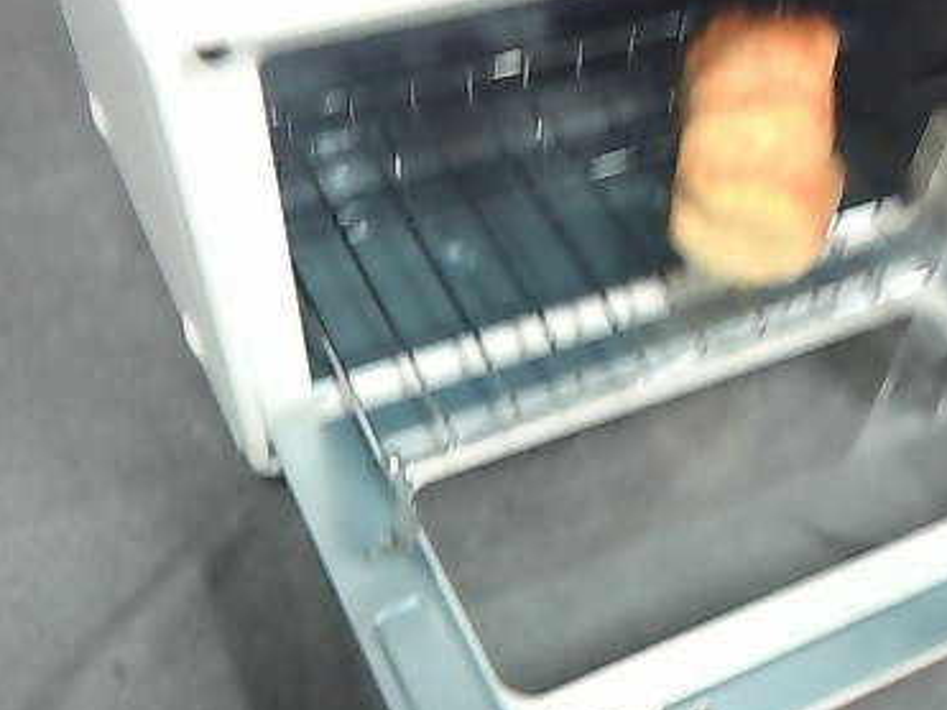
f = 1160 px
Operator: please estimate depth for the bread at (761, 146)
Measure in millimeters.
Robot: 382 mm
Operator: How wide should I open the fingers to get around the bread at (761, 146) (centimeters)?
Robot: 5.4 cm
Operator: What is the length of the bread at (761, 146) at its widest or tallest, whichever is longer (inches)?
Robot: 3.5 in
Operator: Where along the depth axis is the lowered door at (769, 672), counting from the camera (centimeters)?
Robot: 35.8 cm
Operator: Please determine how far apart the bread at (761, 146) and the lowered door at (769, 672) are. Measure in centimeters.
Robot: 17.1 cm
